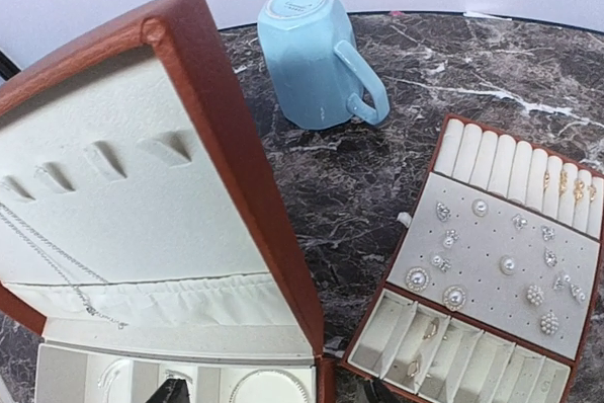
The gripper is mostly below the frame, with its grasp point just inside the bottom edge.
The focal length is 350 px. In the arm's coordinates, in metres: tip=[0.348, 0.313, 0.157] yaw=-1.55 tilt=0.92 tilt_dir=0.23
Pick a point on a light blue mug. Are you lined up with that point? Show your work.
Light blue mug: at (319, 72)
Where the gripper would land if it went straight down: (316, 386)
Error right in the image ≈ 0.017 m
Error up in the image ≈ 0.216 m
Image right, in the arm's axes = (cos(yaw), sin(yaw)) = (cos(-1.55), sin(-1.55)) = (0.021, -1.000)
Image up, in the arm's axes = (-sin(yaw), cos(yaw)) = (1.000, 0.021)
Move = error right · image right + error up · image up = 0.017 · (0.021, -1.000) + 0.216 · (1.000, 0.021) = (0.216, -0.012) m
Goal = tip + move = (0.348, 0.313) + (0.216, -0.012) = (0.564, 0.301) m
Length of the move = √(0.216² + (-0.012)²) = 0.216 m
Lined up (within 0.02 m)? 0.216 ≥ 0.02, so no
